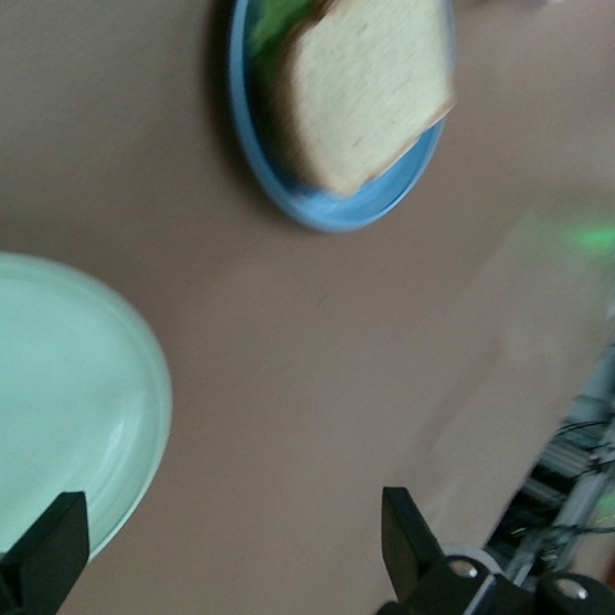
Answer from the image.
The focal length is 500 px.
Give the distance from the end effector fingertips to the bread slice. 10.3 in
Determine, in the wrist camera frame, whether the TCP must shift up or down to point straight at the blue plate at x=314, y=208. Up
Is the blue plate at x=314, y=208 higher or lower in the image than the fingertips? Higher
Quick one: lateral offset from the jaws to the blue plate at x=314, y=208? Right by 1.6 in
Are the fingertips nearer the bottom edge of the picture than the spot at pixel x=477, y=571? No
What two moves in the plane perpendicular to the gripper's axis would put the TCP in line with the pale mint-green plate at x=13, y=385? Left by 4.9 in / up by 0.6 in
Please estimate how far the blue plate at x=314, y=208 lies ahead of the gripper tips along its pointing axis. 7.6 in
